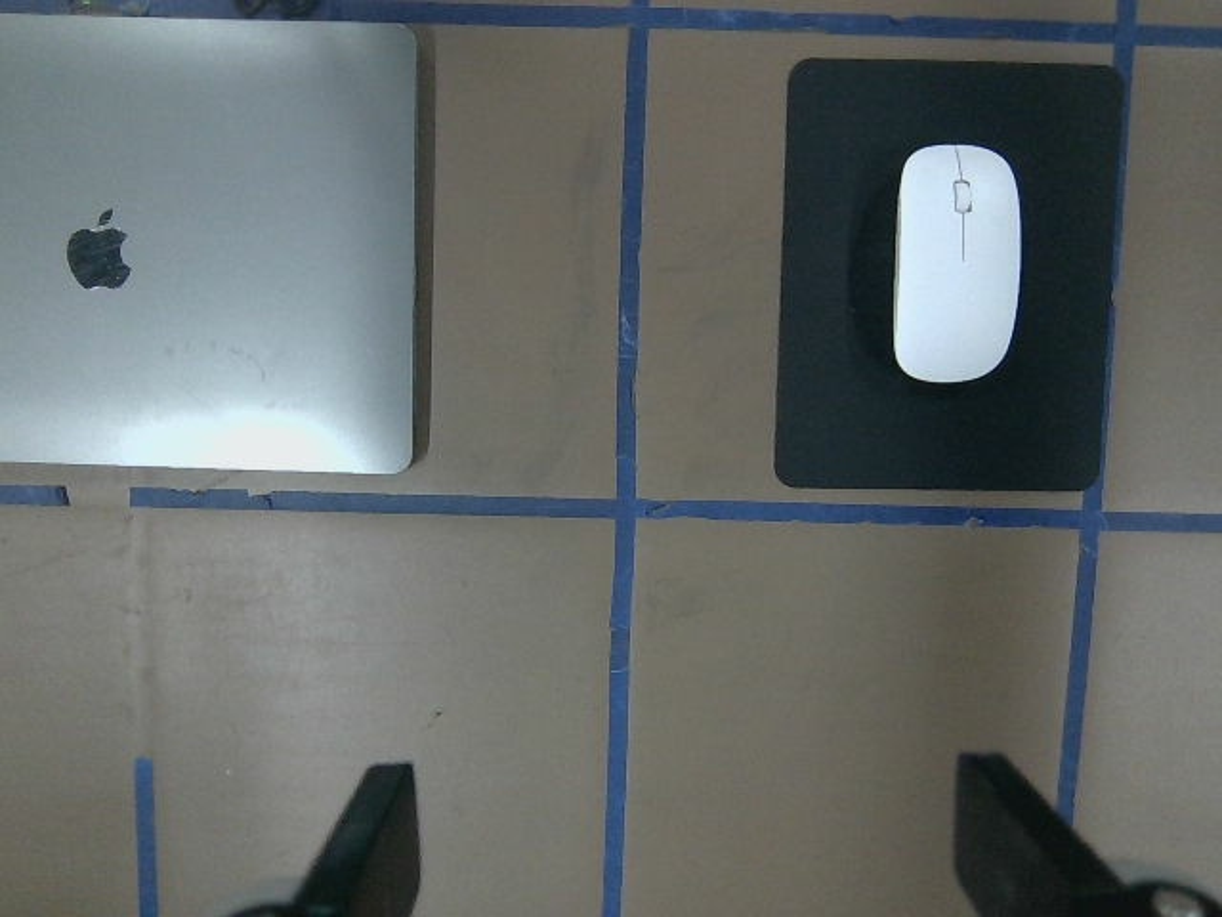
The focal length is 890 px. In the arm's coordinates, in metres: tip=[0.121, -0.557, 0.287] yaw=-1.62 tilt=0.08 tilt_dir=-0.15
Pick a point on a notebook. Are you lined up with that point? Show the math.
Notebook: at (230, 344)
Spot straight below the gripper: (636, 553)
Error right in the image ≈ -0.196 m
Error up in the image ≈ 0.110 m
Image right, in the arm's axes = (cos(yaw), sin(yaw)) = (cos(-1.62), sin(-1.62)) = (-0.049, -0.999)
Image up, in the arm's axes = (-sin(yaw), cos(yaw)) = (0.999, -0.049)
Move = error right * image right + error up * image up = -0.196 * (-0.049, -0.999) + 0.110 * (0.999, -0.049) = (0.119, 0.190) m
New position = tip + move = (0.121, -0.557) + (0.119, 0.190) = (0.240, -0.367) m
Length of the move = sqrt(0.119^2 + 0.190^2) = 0.224 m
Lined up (within 0.02 m)? 0.224 >= 0.02, so no
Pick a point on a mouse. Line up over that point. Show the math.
Mouse: at (955, 262)
Spot straight below the gripper: (636, 553)
Error right in the image ≈ 0.149 m
Error up in the image ≈ 0.137 m
Image right, in the arm's axes = (cos(yaw), sin(yaw)) = (cos(-1.62), sin(-1.62)) = (-0.049, -0.999)
Image up, in the arm's axes = (-sin(yaw), cos(yaw)) = (0.999, -0.049)
Move = error right * image right + error up * image up = 0.149 * (-0.049, -0.999) + 0.137 * (0.999, -0.049) = (0.130, -0.156) m
New position = tip + move = (0.121, -0.557) + (0.130, -0.156) = (0.251, -0.713) m
Length of the move = sqrt(0.130^2 + (-0.156)^2) = 0.203 m
Lined up before the move (within 0.02 m)? 0.203 >= 0.02, so no
